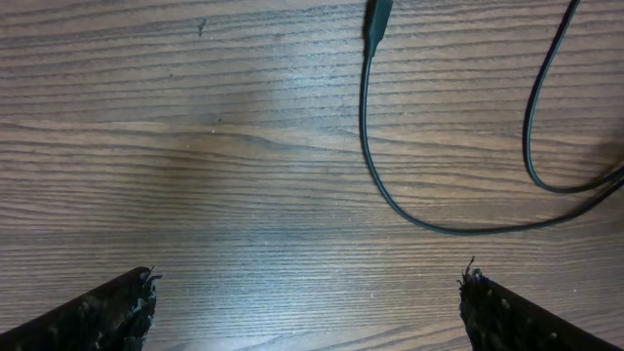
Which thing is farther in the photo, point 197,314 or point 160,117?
point 197,314

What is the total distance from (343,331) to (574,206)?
22.6cm

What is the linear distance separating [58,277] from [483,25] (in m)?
0.349

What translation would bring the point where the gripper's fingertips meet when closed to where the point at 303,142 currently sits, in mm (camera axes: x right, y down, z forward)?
(-6, -57, 129)

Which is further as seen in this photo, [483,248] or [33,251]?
[483,248]

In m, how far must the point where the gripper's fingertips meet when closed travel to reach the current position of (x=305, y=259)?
0.150

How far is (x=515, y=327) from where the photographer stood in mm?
72

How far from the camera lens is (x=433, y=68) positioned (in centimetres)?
22.8

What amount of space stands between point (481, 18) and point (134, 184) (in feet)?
0.886

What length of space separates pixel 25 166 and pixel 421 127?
0.268 m

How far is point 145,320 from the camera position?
91 mm

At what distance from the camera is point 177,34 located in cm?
19.8

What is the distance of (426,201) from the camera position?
24.8cm

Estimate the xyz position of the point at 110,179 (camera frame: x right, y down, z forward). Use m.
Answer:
(-0.135, 0.002, 0.209)

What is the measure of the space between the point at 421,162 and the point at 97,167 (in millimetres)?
227

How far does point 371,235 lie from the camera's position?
247mm

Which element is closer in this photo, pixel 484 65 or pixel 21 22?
pixel 21 22

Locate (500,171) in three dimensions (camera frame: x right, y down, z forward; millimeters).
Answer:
(151, -4, 253)

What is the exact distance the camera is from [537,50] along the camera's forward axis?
0.780 feet

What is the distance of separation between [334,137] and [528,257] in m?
0.205

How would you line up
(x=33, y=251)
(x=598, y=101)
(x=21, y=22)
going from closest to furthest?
(x=21, y=22), (x=33, y=251), (x=598, y=101)

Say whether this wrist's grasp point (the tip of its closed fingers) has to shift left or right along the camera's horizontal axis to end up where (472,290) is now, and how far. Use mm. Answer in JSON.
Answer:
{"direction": "right", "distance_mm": 47}

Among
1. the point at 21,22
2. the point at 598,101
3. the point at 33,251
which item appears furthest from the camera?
the point at 598,101

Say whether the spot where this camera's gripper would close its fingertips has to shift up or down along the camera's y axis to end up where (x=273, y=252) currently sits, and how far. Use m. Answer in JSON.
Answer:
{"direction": "down", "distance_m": 0.023}

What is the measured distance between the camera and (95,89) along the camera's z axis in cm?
19.7

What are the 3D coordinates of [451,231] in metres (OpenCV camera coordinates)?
(0.112, 0.045, 0.256)

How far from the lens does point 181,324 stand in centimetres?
23.7
